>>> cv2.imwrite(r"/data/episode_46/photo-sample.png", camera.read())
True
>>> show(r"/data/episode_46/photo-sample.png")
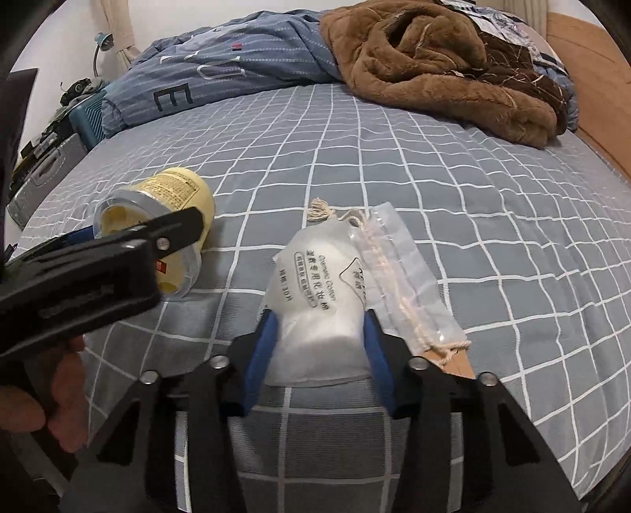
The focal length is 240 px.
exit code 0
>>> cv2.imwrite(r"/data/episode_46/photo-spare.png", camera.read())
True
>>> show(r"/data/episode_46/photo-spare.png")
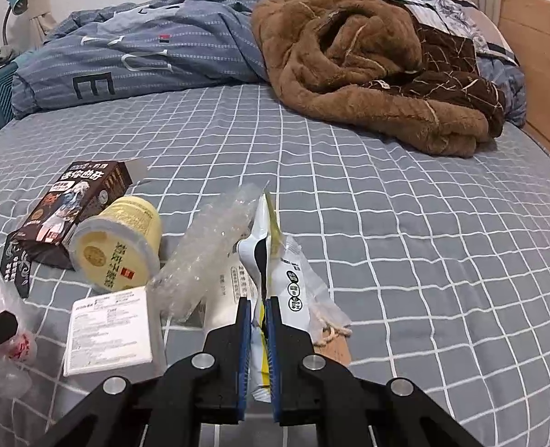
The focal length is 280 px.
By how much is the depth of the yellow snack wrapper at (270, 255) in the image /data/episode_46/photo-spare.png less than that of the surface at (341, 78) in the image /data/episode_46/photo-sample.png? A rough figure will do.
415 millimeters
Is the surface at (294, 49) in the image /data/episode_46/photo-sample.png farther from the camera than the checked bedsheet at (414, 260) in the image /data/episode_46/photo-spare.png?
yes
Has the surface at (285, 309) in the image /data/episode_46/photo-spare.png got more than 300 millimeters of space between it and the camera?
no
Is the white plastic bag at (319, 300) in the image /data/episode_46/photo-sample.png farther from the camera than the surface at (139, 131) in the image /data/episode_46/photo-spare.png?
no
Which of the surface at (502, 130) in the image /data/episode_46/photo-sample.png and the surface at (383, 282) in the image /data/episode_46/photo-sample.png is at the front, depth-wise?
the surface at (383, 282) in the image /data/episode_46/photo-sample.png
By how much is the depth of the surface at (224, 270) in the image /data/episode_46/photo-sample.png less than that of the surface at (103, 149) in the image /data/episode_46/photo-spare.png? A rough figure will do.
303 millimeters
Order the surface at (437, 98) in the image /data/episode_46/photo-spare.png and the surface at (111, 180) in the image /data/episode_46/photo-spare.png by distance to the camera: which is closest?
the surface at (111, 180) in the image /data/episode_46/photo-spare.png
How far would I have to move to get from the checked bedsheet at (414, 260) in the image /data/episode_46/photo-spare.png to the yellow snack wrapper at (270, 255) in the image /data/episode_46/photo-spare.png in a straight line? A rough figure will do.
~224 millimeters
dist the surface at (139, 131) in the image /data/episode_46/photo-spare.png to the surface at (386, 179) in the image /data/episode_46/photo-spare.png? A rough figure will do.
~487 millimeters
